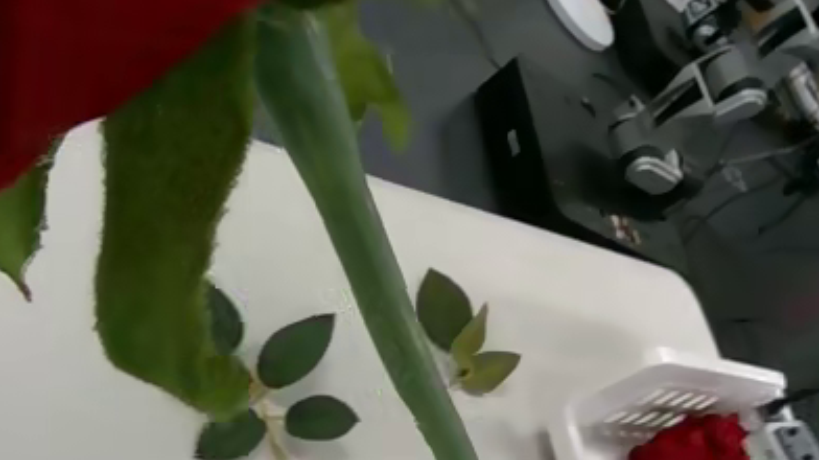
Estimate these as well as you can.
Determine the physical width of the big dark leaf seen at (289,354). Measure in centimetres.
Around 3.0 centimetres across.
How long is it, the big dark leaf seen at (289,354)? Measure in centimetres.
5.8 centimetres end to end.
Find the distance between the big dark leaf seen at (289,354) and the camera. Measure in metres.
Depth: 0.496 metres.
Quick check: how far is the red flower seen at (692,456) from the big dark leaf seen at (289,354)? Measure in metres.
0.377 metres
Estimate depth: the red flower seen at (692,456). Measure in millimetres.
Around 700 millimetres.
